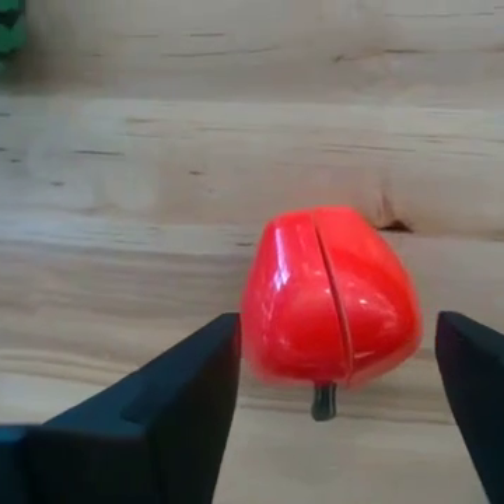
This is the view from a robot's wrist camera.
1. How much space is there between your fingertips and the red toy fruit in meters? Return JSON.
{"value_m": 0.011}
